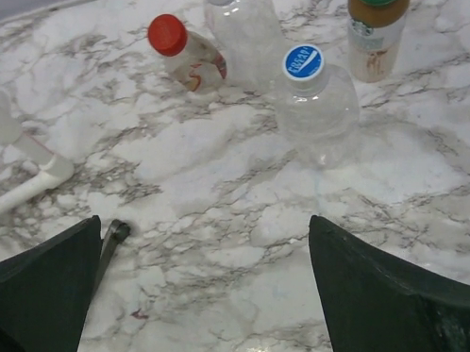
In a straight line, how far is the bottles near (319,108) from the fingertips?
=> roughly 0.185 metres
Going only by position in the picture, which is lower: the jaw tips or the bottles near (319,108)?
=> the jaw tips
